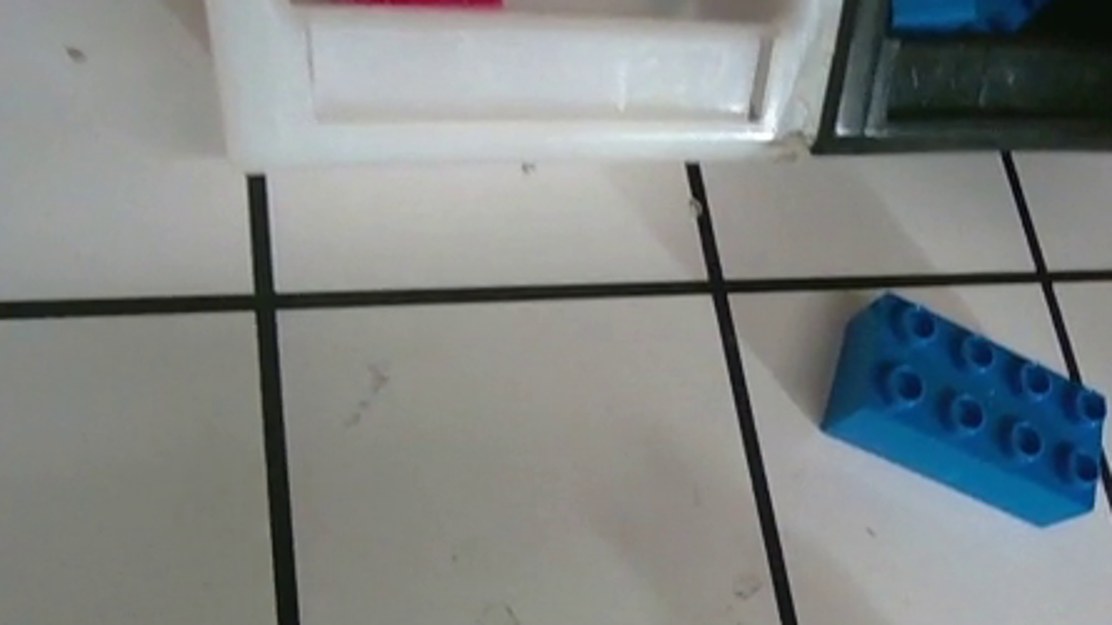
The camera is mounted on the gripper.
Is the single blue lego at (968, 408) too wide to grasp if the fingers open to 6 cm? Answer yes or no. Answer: No
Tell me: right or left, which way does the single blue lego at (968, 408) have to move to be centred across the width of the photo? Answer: Left
